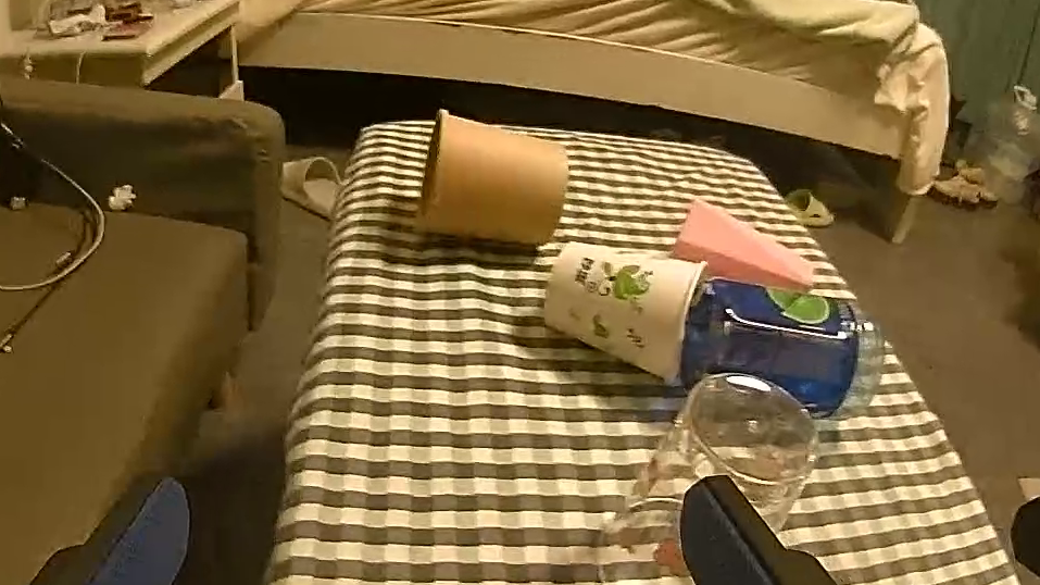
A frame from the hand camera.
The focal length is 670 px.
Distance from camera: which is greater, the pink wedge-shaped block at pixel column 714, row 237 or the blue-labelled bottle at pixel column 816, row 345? The pink wedge-shaped block.
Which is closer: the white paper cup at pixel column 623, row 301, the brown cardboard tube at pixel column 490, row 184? The white paper cup.
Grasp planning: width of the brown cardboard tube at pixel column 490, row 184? About 9.1 cm.
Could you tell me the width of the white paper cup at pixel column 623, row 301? About 5.6 cm.
